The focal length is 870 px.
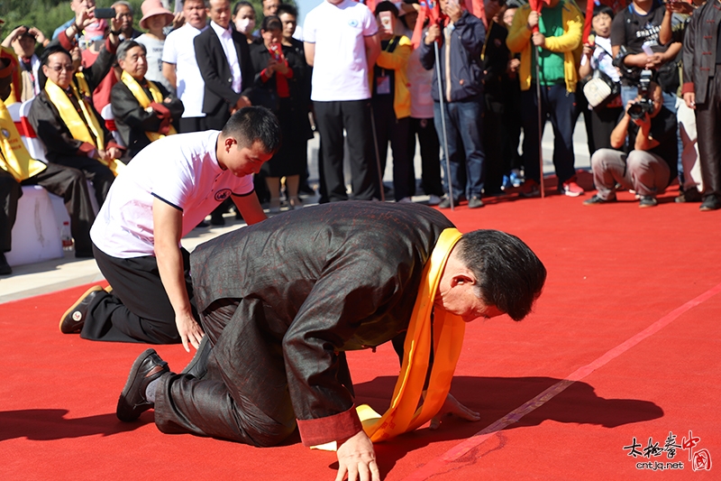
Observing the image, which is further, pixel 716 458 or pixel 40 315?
pixel 40 315

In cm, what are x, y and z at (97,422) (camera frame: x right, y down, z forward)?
(-91, 63, 301)

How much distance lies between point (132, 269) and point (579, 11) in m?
5.71

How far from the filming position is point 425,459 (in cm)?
251

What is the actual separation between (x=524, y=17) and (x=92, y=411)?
20.8ft

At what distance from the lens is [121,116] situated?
7.12m

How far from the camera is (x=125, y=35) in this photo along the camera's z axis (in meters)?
7.94

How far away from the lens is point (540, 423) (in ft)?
9.05

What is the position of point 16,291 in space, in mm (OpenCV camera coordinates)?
(-2167, 324, 5488)

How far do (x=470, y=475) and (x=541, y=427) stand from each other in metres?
0.44

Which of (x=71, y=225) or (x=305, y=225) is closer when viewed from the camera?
(x=305, y=225)

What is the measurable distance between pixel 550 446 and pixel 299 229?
974 mm

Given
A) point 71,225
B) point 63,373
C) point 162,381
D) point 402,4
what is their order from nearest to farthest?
point 162,381 → point 63,373 → point 71,225 → point 402,4

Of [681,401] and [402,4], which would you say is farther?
[402,4]

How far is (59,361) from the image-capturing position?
382 centimetres

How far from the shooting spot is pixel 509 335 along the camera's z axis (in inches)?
152

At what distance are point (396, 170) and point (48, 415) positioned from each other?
18.8 feet

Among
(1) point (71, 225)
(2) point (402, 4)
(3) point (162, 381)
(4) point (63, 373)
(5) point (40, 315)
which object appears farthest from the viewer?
(2) point (402, 4)

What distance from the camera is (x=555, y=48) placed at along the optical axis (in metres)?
8.08

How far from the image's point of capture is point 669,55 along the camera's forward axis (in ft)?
24.6

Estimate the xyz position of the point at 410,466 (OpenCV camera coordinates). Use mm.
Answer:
(142, 638, 2467)

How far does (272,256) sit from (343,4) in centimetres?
560

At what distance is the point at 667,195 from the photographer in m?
7.96
